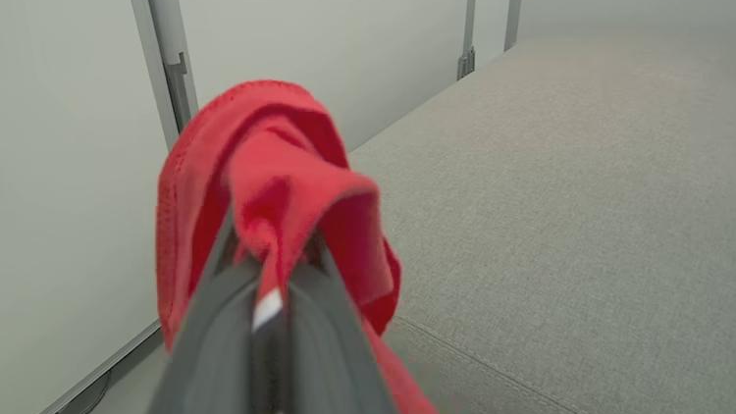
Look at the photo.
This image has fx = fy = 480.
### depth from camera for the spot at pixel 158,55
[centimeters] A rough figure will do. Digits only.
64

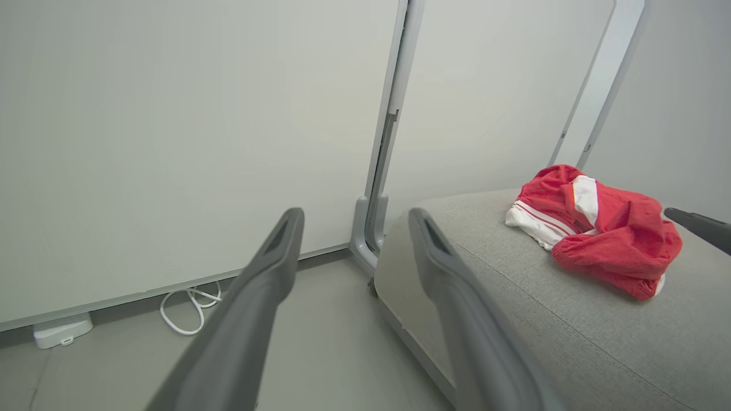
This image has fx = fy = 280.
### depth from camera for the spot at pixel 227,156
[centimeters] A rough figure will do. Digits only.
58

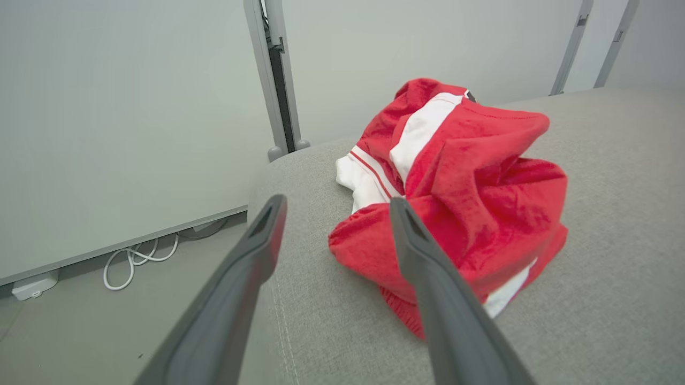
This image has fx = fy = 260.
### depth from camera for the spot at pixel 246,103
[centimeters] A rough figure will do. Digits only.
62

